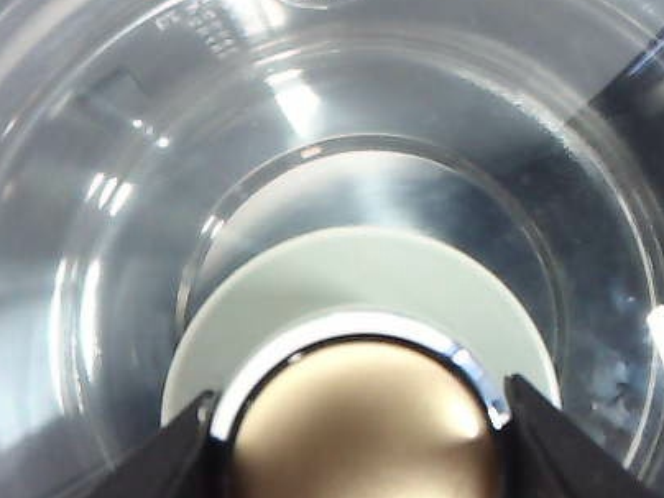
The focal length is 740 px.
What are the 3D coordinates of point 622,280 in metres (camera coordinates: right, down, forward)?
(0.098, 0.011, 0.247)

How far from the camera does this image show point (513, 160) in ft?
0.854

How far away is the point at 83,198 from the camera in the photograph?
0.217 meters

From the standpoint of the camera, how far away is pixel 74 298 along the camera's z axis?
9.29 inches

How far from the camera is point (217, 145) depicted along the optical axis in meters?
0.245

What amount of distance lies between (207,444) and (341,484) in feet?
0.064

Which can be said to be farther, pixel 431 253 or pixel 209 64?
pixel 209 64

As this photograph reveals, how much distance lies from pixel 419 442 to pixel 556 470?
0.066 ft

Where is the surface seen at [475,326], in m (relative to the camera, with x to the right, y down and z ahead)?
(0.025, 0.013, 0.128)

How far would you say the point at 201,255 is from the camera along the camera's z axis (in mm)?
266

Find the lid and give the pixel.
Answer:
(76, 244)

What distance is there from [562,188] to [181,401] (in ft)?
0.565

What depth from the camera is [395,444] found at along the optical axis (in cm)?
10.5

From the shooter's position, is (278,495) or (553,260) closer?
(278,495)

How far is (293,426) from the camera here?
0.106m

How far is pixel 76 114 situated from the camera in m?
0.192

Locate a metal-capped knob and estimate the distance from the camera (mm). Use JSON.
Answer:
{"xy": [365, 474], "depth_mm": 106}

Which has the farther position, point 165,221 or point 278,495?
point 165,221
